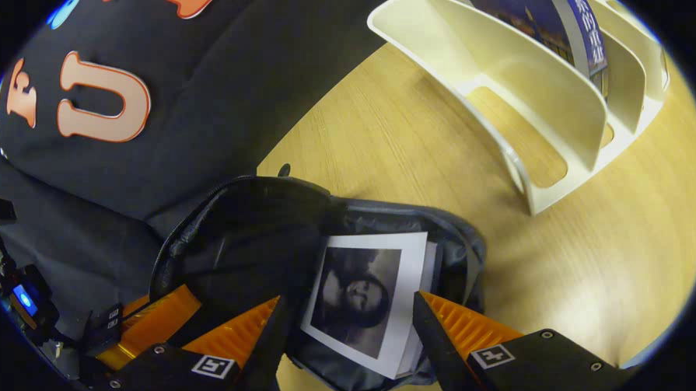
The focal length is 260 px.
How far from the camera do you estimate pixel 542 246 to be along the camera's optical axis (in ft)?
0.644

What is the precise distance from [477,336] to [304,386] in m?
0.469

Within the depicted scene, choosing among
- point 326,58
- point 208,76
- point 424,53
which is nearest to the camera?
point 424,53

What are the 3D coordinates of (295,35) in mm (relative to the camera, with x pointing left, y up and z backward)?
(104, 379, -414)

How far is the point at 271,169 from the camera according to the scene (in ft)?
2.239

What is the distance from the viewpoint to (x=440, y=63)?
0.264 meters

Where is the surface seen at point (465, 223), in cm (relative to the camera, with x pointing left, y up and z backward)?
(-13.5, -3.6, -26.5)

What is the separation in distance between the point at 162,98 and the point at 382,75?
0.503 m

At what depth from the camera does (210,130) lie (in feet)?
1.876

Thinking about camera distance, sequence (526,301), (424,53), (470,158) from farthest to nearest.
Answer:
1. (470,158)
2. (424,53)
3. (526,301)

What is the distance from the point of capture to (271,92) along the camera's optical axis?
1.748 ft

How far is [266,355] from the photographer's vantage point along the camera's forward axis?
0.082 meters

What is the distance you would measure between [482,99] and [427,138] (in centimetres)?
10.8

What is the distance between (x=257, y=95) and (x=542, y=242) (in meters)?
0.622

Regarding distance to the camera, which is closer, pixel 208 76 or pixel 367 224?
pixel 367 224

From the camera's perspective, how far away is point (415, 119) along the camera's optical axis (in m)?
0.374

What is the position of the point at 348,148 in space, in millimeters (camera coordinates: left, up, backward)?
(0, 101, -473)

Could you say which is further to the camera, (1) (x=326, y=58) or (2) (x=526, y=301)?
(1) (x=326, y=58)

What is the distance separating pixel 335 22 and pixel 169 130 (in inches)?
19.65

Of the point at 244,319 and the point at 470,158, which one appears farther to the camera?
the point at 470,158

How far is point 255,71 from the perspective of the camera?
1.533 feet

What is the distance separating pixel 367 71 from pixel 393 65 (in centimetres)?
7.5

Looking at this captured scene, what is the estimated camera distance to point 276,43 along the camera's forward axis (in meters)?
0.420
